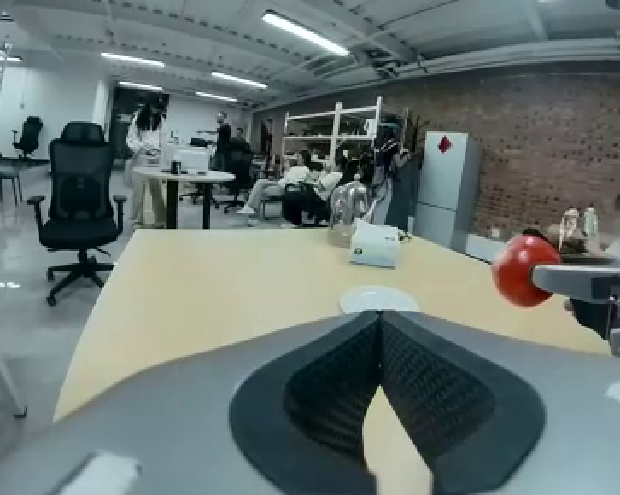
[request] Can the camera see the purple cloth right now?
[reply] Nope.
[request] Give a pixel on a plate, and its distance along the optical axis in m.
[reply] 380,301, 0.5 m
[request] What depth would a depth sensor at the camera report for the apple? Use m. No need to be exact.
[reply] About 0.2 m.
